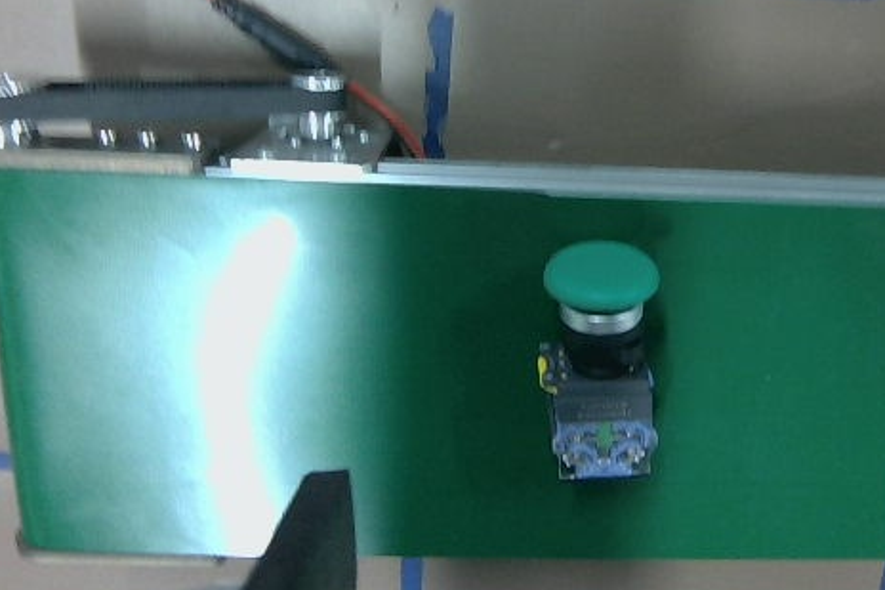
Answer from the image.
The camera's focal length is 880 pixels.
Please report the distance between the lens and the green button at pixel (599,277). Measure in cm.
30cm or so.
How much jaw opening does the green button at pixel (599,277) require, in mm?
24mm, roughly.
